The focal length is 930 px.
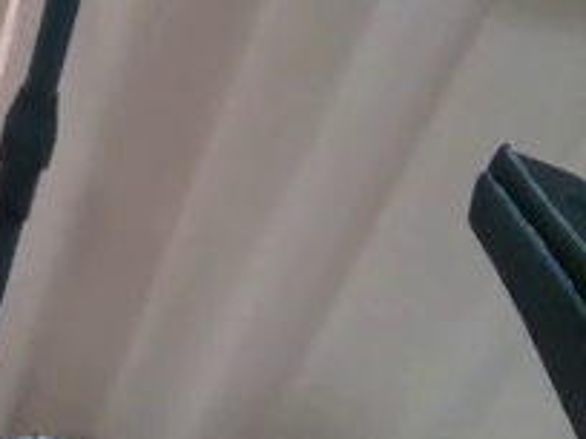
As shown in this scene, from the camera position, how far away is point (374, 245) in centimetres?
84.9

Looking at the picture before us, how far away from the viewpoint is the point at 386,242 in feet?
2.782

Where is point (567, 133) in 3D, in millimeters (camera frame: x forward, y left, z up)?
(789, -206, 67)

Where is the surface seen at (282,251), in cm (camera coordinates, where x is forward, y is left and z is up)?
(84.9, 1.2, -2.8)

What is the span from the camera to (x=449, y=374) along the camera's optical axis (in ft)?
3.160

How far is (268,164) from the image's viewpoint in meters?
0.788

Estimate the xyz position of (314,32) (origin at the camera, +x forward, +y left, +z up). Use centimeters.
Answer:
(71.5, -1.3, 13.9)

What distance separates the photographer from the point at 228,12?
698 mm

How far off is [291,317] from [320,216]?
0.404 ft

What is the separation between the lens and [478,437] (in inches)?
40.64

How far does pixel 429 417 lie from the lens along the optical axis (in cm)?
100.4

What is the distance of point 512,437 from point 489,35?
1.576ft

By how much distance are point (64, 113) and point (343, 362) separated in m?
0.378

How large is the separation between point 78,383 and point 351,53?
451mm

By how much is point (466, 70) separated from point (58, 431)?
1.873 ft

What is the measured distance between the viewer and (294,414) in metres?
0.992

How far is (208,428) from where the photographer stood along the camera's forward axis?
0.999 meters

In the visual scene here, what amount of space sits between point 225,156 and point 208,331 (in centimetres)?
20.7
